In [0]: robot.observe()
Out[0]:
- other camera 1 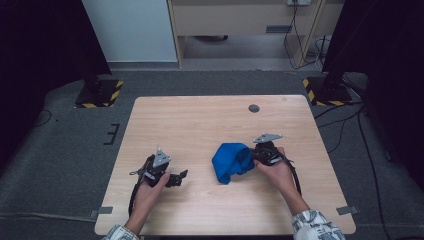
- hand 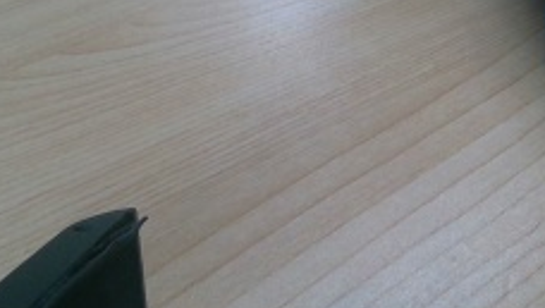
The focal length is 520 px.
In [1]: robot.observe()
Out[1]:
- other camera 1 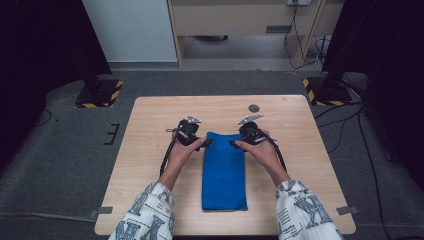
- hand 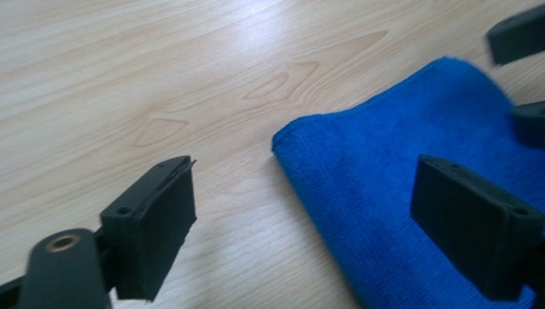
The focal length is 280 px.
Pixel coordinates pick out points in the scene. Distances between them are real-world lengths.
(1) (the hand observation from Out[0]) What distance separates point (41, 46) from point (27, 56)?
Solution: 0.7 centimeters
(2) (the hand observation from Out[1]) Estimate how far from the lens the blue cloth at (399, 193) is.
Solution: 14.3 centimeters
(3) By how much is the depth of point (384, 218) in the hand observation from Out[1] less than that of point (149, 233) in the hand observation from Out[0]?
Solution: 2.6 centimeters
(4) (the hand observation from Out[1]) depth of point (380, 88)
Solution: 19.1 centimeters
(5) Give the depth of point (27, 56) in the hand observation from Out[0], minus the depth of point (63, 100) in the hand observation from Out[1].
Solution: 4.4 centimeters
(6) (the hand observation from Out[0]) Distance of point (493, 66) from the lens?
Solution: 19.5 centimeters
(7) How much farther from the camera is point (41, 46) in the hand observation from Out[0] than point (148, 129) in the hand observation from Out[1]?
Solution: 5.1 centimeters
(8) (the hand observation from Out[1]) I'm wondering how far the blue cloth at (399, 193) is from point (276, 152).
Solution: 6.7 centimeters
